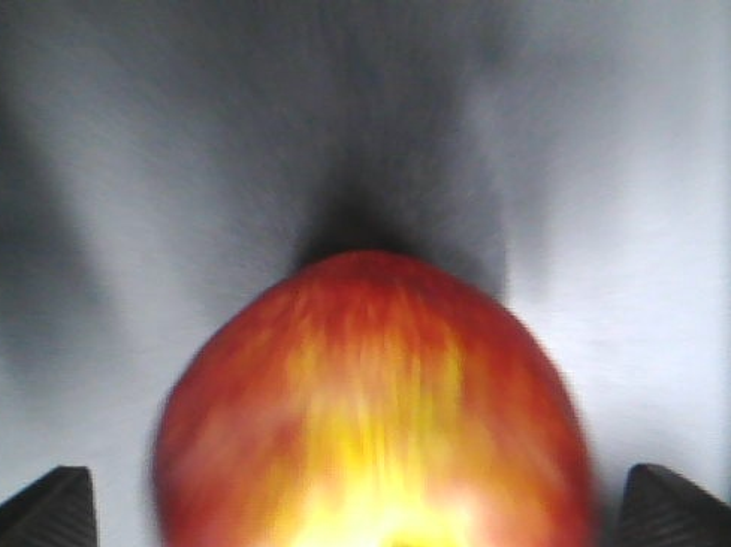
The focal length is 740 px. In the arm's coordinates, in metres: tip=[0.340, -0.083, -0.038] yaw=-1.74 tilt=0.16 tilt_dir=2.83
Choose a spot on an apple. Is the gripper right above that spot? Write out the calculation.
Apple: at (377, 450)
Spot straight below the gripper: (359, 523)
Offset right in the picture ≈ 0.002 m
Offset up in the picture ≈ 0.027 m
Picture right, in the arm's axes = (cos(yaw), sin(yaw)) = (cos(-1.74), sin(-1.74)) = (-0.168, -0.986)
Picture up, in the arm's axes = (-sin(yaw), cos(yaw)) = (0.986, -0.168)
Move = offset right · picture right + offset up · picture up = 0.002 · (-0.168, -0.986) + 0.027 · (0.986, -0.168) = (0.026, -0.007) m
Goal = tip + move = (0.340, -0.083) + (0.026, -0.007) = (0.366, -0.090) m
Length of the move = √(0.026² + (-0.007)²) = 0.027 m
Lined up (within 0.02 m)? 0.027 ≥ 0.02, so no
